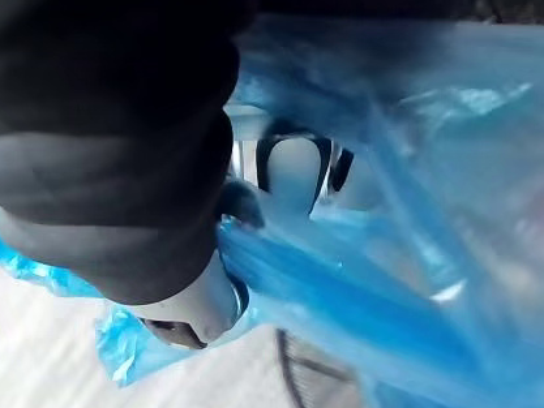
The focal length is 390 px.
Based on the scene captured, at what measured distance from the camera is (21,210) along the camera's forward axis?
0.059 m

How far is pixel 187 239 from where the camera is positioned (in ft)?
0.244

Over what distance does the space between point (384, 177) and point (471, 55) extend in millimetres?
42

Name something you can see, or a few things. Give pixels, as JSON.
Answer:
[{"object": "small bin", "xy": [343, 407]}]

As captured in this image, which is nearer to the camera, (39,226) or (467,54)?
(39,226)

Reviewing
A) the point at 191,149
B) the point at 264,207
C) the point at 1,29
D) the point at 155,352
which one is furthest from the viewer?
the point at 155,352

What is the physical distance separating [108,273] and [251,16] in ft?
0.168

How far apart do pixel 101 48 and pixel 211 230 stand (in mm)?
42

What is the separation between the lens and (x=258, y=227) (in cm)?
10.6

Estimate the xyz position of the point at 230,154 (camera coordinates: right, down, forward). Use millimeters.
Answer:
(-8, -9, 77)

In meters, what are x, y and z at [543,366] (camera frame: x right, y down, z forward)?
(0.091, 0.055, 0.138)

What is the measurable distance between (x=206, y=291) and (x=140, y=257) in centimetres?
2.6

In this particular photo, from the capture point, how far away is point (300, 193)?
0.117 m

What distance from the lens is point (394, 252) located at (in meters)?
0.135

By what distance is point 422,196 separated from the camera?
0.134 meters

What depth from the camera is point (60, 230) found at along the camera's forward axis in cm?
6.5

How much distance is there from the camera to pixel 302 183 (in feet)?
0.376

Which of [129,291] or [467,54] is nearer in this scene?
[129,291]
